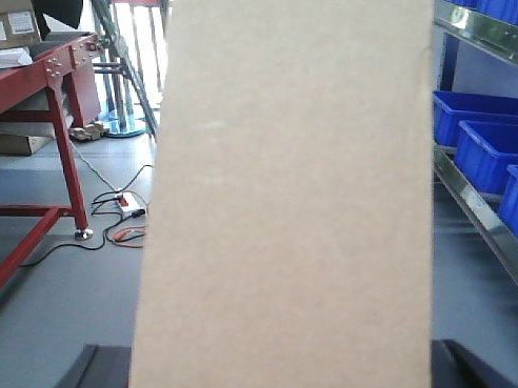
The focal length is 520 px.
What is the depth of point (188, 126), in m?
0.085
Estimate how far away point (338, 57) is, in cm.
8.7
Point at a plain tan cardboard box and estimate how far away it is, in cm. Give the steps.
Position in the image: (280, 383)
Edge pixels: (145, 251), (429, 253)
Span in pixels = √((429 − 145)² + (253 − 251)²) = 284 px
Physical span ≈ 4.4 cm
Depth = focal length × physical span / span in pixels = 520 × 4.4 / 284 = 8.1 cm
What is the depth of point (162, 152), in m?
0.084
